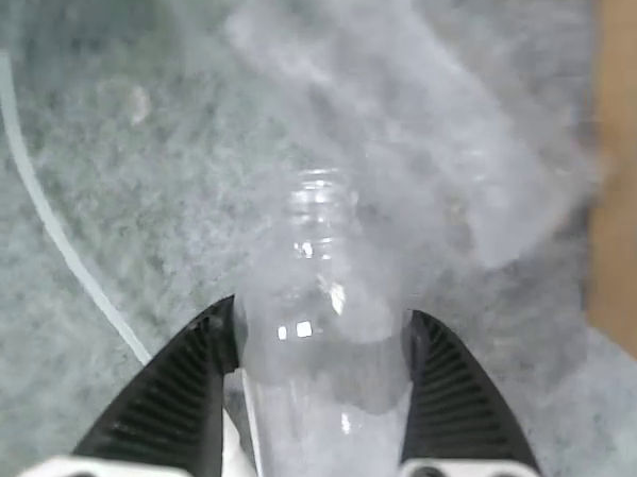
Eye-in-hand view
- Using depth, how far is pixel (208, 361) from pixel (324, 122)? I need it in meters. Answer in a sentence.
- Between pixel (208, 361) and pixel (324, 122), the distance is 0.073 m.
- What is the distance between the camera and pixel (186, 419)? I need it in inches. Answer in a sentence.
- Pixel (186, 419) is at a depth of 3.6 in.
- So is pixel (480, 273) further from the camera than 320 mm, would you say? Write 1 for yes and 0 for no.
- 0
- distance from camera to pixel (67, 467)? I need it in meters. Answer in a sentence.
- Pixel (67, 467) has a depth from the camera of 0.073 m.
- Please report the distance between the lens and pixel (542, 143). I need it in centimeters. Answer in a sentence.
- Looking through the camera, pixel (542, 143) is about 14.6 cm away.
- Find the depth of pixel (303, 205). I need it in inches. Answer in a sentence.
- Seen from the camera, pixel (303, 205) lies at a depth of 5.7 in.
